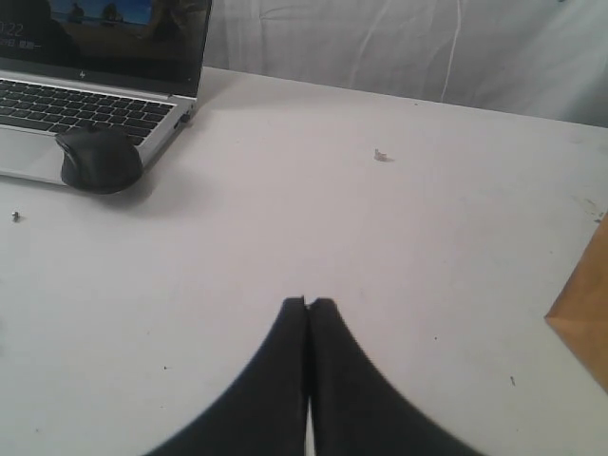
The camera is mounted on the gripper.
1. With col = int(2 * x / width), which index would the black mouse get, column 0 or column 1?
Column 0.
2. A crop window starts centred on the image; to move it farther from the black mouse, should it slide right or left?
Right.
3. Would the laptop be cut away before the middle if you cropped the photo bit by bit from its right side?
No.
